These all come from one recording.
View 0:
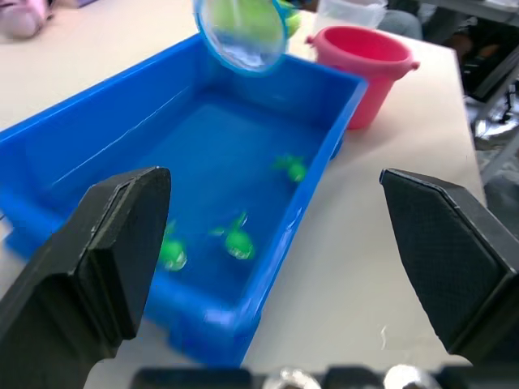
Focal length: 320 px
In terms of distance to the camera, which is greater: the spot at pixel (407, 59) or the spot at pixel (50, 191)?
the spot at pixel (407, 59)

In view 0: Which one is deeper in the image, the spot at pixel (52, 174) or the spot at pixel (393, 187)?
the spot at pixel (52, 174)

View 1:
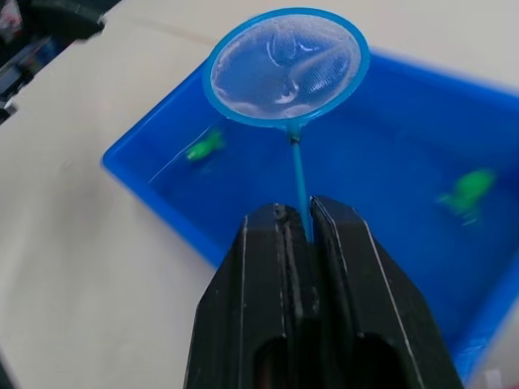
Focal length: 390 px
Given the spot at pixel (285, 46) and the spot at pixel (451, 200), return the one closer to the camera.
the spot at pixel (285, 46)

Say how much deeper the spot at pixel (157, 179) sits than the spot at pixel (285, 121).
19.3 cm

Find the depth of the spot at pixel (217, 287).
6.6 cm

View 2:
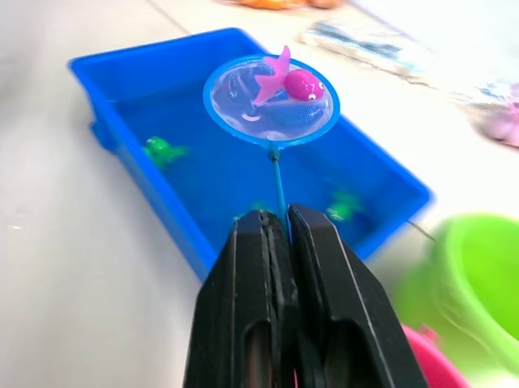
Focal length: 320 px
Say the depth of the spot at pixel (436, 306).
19.6 cm

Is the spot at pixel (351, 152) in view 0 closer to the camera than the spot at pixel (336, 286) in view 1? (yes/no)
no

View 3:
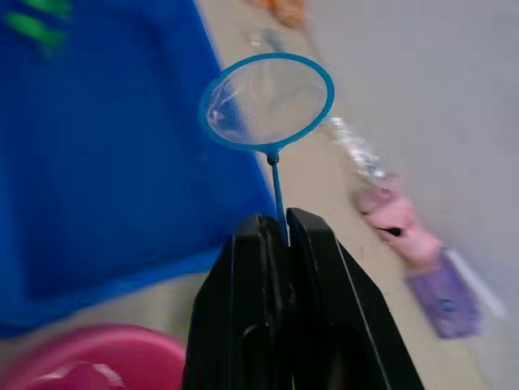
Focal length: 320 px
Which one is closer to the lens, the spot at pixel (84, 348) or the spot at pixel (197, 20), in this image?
the spot at pixel (84, 348)

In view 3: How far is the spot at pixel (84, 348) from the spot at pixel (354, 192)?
41.6 cm

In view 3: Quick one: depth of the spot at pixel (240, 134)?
16.7 cm

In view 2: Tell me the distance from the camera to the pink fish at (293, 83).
18.1 cm

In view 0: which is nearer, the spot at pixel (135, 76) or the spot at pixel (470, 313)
the spot at pixel (470, 313)

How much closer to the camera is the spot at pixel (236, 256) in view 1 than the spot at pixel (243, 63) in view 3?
11.5 cm

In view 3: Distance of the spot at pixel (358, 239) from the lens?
44.5 cm

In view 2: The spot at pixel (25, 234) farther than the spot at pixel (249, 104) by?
7.8 cm

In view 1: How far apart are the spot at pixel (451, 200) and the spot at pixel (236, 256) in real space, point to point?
20.8 cm

